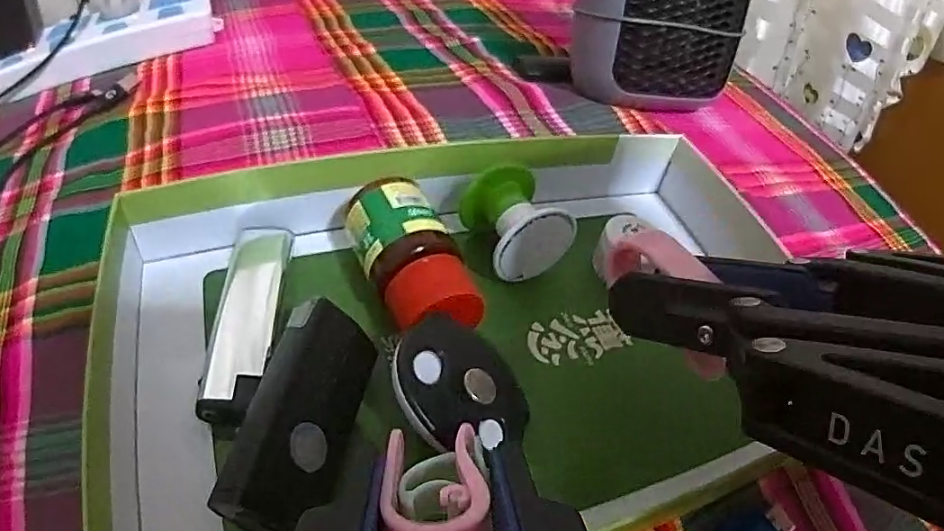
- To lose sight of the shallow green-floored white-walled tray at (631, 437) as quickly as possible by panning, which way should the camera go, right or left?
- left
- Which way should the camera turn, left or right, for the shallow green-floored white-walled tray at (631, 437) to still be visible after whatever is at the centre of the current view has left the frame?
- right
